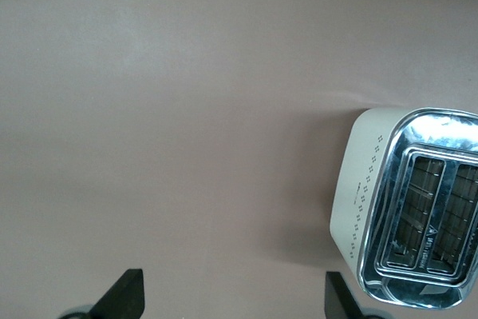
the cream-white chrome-topped toaster seen at (x=424, y=176) vertical alignment error from the tool axis, hand camera: Up by 2.1cm.
the cream-white chrome-topped toaster seen at (x=424, y=176) ahead of fingertips along the approach axis: 21.9cm.
TCP lateral offset to the cream-white chrome-topped toaster seen at (x=424, y=176): Right by 22.1cm.
